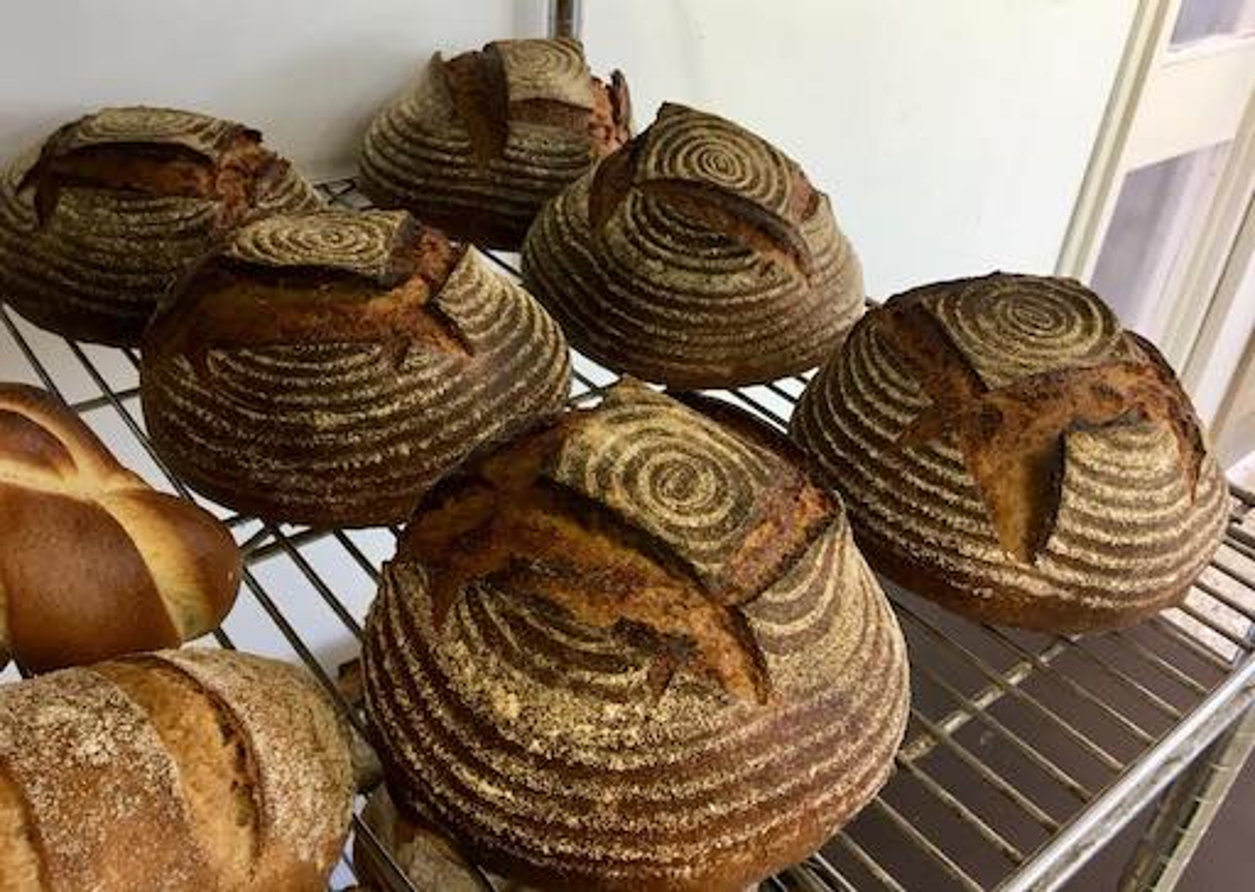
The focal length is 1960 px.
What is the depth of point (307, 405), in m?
1.02
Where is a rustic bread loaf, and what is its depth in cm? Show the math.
Position in the image: (1018, 454)
Opposite edges: (832, 361), (1209, 552)
Size in the image = √((1209 - 832)² + (552 - 361)²) = 423 px
Physical size ≈ 22.5 cm
Depth = focal length · physical size / size in the image = 1960 · 22.5 / 423 = 104.3 cm
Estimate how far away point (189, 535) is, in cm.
96.9
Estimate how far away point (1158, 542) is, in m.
1.03
